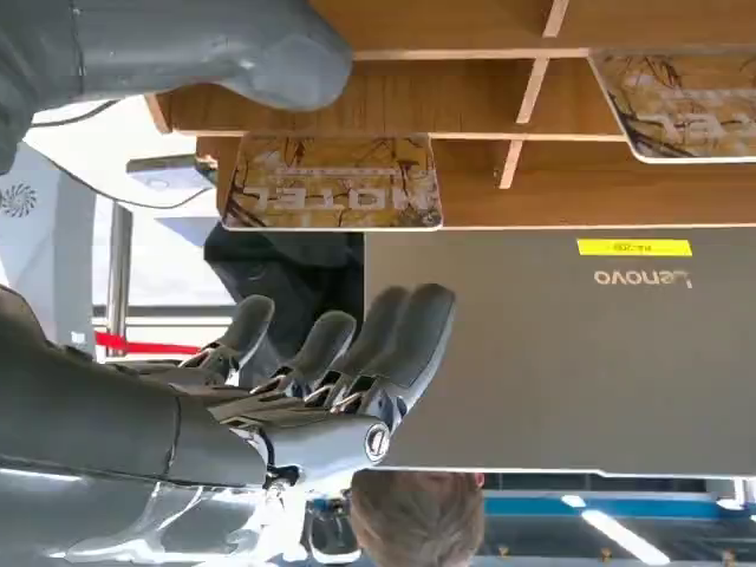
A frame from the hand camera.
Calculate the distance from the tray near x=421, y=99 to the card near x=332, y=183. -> 4.1cm.
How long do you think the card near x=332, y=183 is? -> 5.5cm.
